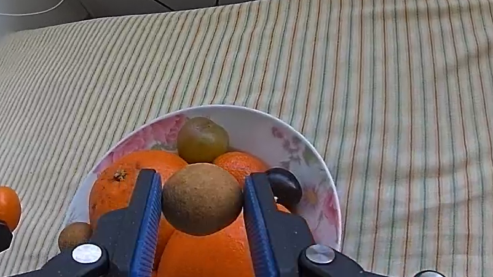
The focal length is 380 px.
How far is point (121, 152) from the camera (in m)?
0.26
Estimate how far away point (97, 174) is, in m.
0.26
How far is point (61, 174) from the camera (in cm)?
31.4
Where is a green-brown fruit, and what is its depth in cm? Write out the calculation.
Position in the image: (202, 139)
Edges: (177, 141), (229, 138)
Span in pixels = √((229 - 177)² + (141 - 138)²) = 52 px
Actual span ≈ 3.2 cm
Depth = focal length × actual span / span in pixels = 380 × 3.2 / 52 = 23.4 cm
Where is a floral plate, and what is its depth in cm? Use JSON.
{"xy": [310, 156], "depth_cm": 20.3}
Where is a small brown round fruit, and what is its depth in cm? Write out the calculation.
Position in the image: (202, 199)
Edges: (173, 227), (228, 172)
Span in pixels = √((228 - 173)² + (227 - 172)²) = 78 px
Actual span ≈ 2.4 cm
Depth = focal length × actual span / span in pixels = 380 × 2.4 / 78 = 11.7 cm
